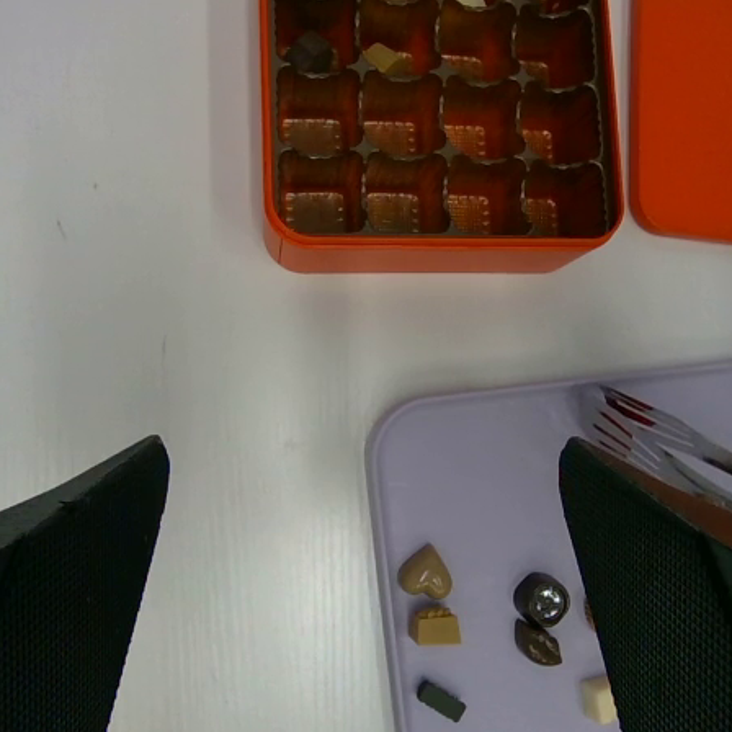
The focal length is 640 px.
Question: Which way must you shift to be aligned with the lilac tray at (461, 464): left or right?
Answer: My answer: right.

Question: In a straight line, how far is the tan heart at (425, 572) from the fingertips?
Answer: The gap is 21.4 centimeters.

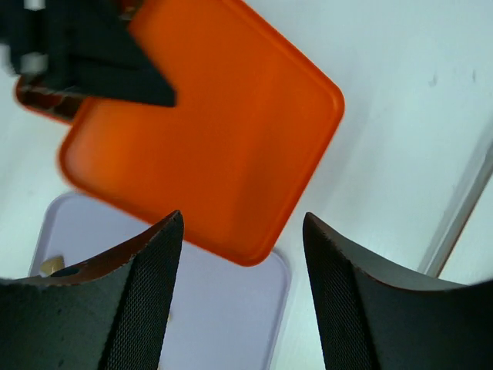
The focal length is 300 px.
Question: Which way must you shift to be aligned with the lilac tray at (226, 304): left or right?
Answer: My answer: left.

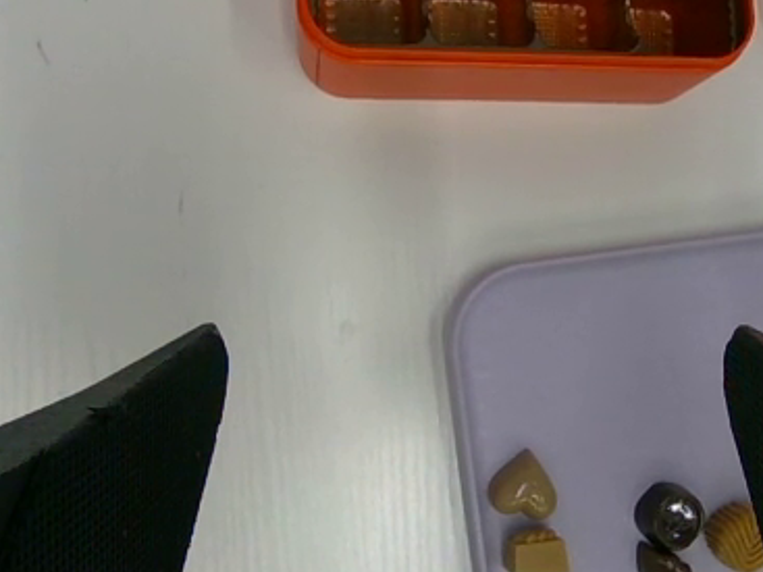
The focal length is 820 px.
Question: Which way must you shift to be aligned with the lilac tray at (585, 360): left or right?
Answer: My answer: right.

